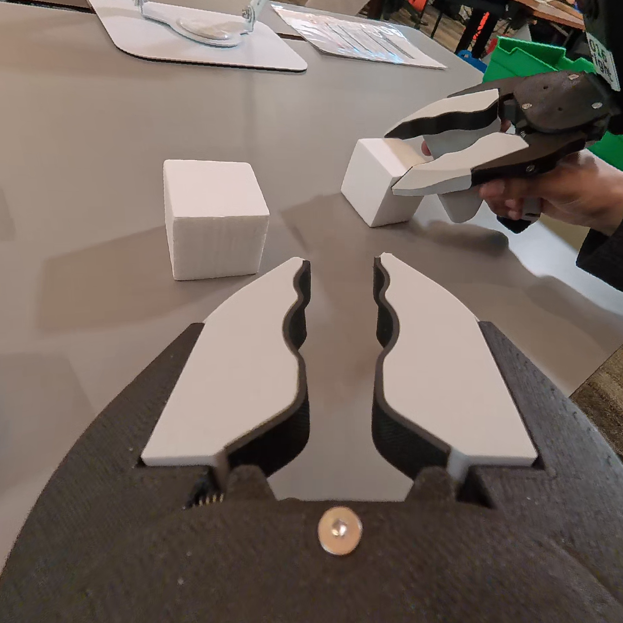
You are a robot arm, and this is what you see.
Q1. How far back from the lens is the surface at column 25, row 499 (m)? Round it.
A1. 0.15m

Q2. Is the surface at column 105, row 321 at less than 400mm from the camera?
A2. Yes

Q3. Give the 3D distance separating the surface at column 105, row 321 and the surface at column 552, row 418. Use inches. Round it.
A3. 8in

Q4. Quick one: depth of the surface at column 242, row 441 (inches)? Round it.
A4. 3in

